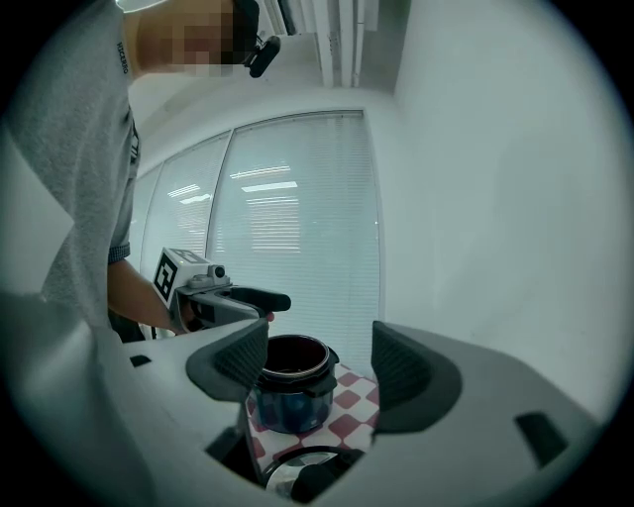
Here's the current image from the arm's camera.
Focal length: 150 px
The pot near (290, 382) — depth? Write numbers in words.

two hundred fifty-two millimetres

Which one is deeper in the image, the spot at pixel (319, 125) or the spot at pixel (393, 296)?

the spot at pixel (319, 125)

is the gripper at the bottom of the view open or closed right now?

it's open, with a clear gap between the jaws.

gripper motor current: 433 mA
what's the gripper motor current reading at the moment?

the gripper motor current reads 433 mA.

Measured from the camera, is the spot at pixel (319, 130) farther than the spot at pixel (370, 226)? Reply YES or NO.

YES

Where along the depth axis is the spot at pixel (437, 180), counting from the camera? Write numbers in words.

six hundred eighty-five millimetres

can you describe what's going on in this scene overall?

a person in a grey t-shirt stands on the left holding a gripper device with a black and white square marker on it. in front of the camera's own gripper there's a dark pot on a checkered cloth, with what looks like a glass lid nearby. behind that are large windows with blinds and a plain white wall.

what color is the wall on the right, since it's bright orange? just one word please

white

